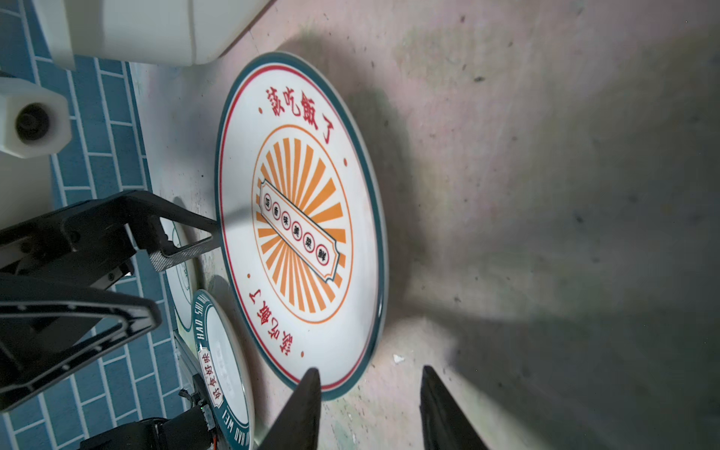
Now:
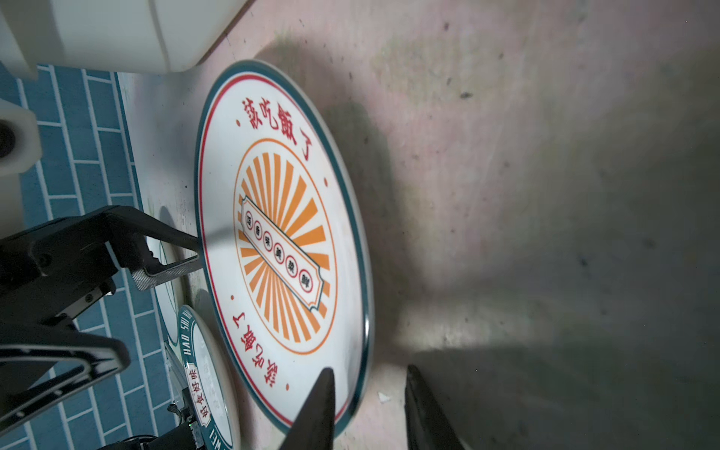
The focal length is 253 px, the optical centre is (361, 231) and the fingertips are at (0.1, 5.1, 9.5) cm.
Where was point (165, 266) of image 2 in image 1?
[180, 248]
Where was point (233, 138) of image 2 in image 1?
[254, 125]
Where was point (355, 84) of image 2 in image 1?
[377, 72]
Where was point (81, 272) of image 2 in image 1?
[104, 250]
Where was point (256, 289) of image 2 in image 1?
[273, 266]
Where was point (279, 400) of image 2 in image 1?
[294, 366]
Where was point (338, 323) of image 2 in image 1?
[352, 292]
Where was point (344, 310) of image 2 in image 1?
[359, 280]
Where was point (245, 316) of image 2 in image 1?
[261, 293]
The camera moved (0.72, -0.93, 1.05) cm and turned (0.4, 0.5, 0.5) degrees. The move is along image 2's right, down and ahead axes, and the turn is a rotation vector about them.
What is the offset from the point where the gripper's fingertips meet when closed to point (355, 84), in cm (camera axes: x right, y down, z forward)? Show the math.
In image 1: (377, 72)
Lens distortion: small
With the camera's turn undone = (377, 72) rotated by (-0.4, -0.5, -0.5) degrees = (373, 74)
Parallax in x = 373 - 355 = 18 px
Pixels from centre = 373 - 361 = 12 px
Depth = (focal length × move right - pixels from centre × move ahead) / parallax = (253 × 0.72 - 12 × 1.05) / 18 = (182.16 - 12.6) / 18 = 169.56 / 18 = 9.4 cm
Right of the camera ≈ -0.2 cm
Down from the camera ≈ -5.1 cm
From the fingertips = (right, down, depth) - fingertips = (-0.2, -5.1, 9.4) - (0.1, 5.1, 9.5) = (-0.3, -10.2, -0.1) cm
If I closed now, would that point be between the fingertips? no
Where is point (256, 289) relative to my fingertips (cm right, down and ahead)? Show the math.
In image 1: (273, 266)
Lens distortion: small, but non-square pixels can throw off triangulation
Depth ≈ 17.0 cm
Right of the camera ≈ -7.1 cm
Down from the camera ≈ 3.6 cm
From the fingertips = (right, down, depth) - fingertips = (-7.1, 3.6, 17.0) - (0.1, 5.1, 9.5) = (-7.2, -1.5, 7.5) cm
If I closed now, would that point be between the fingertips? no
